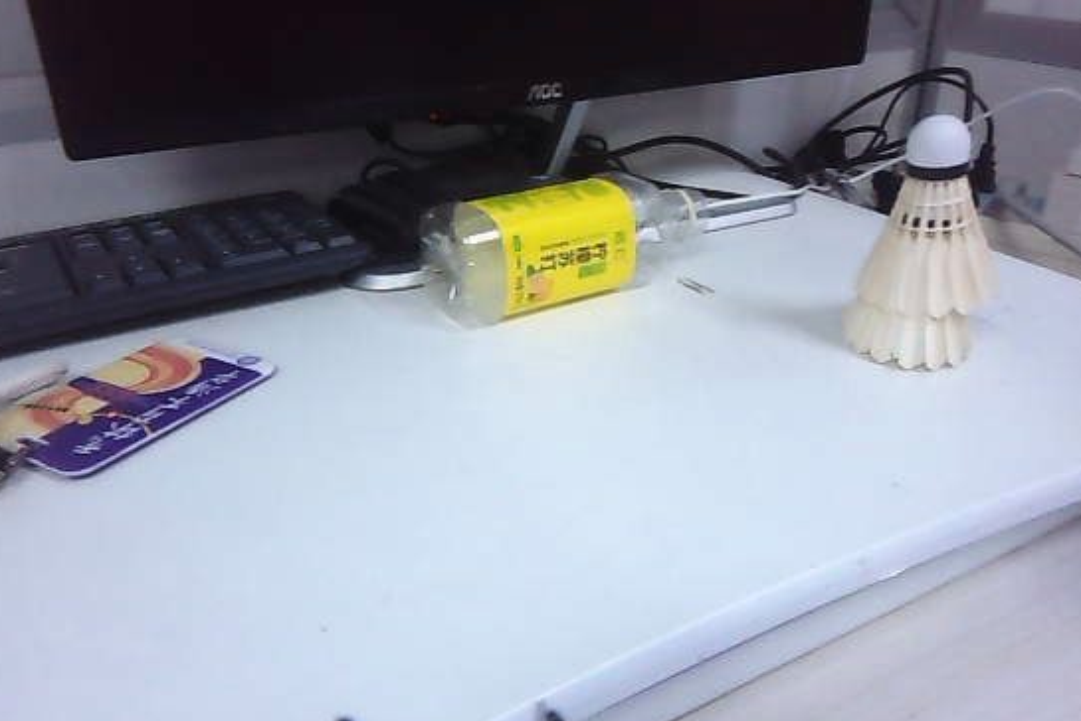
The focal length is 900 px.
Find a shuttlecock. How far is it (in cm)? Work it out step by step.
Location: (927, 274)
Edges: (897, 364), (969, 160)
Apparent span = √((969 - 897)² + (364 - 160)²) = 216 px
Physical span ≈ 9.7 cm
Depth = focal length × physical span / apparent span = 900 × 9.7 / 216 = 40.4 cm
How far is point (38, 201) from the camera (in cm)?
54.2
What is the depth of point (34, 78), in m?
0.522
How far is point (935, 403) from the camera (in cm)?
40.2
